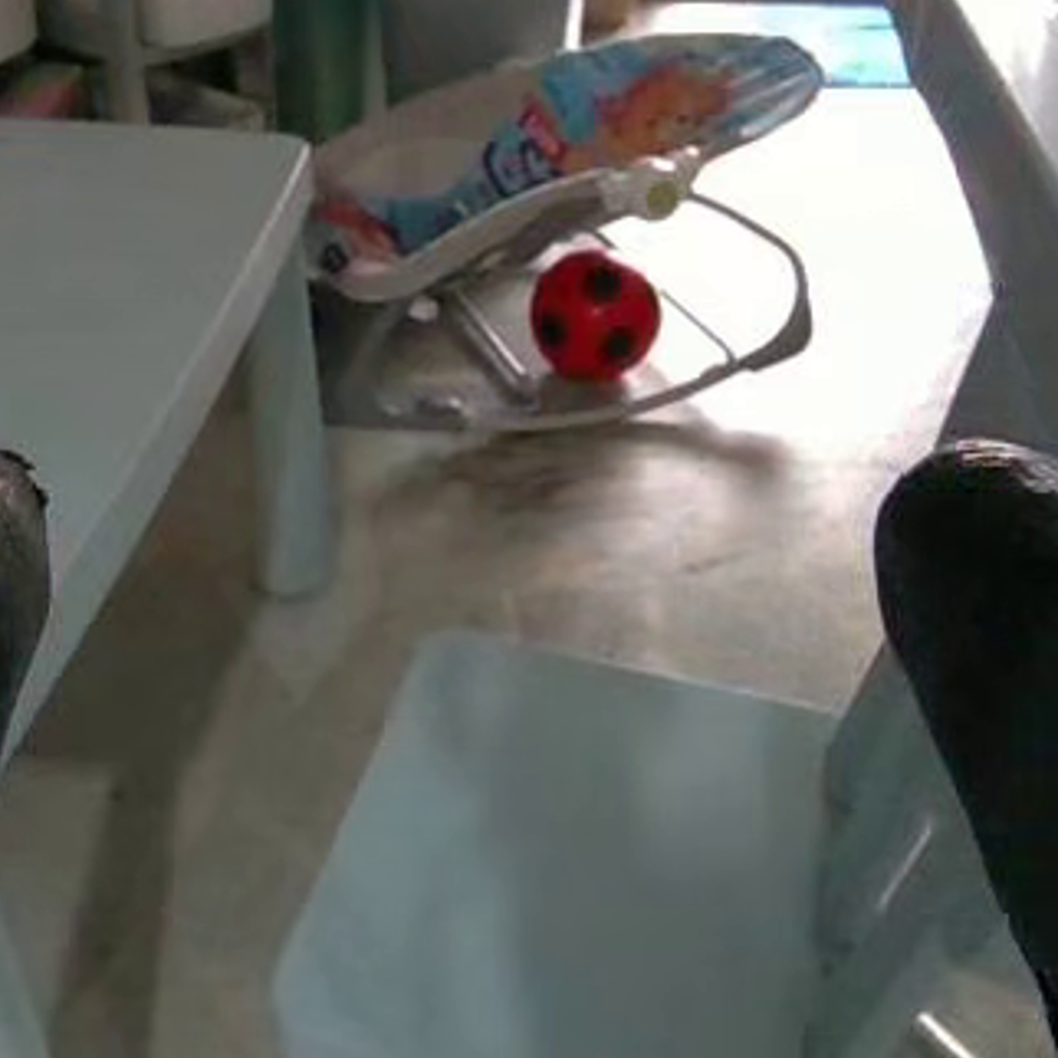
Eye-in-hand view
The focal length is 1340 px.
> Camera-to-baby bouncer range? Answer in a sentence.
As far as I can tell, the baby bouncer is 4.4 ft from the camera.
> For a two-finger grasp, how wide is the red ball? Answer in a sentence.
The true width of the red ball is 0.5 ft.
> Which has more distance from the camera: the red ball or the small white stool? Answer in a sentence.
Of the small white stool and the red ball, the one sitting further away is the red ball.
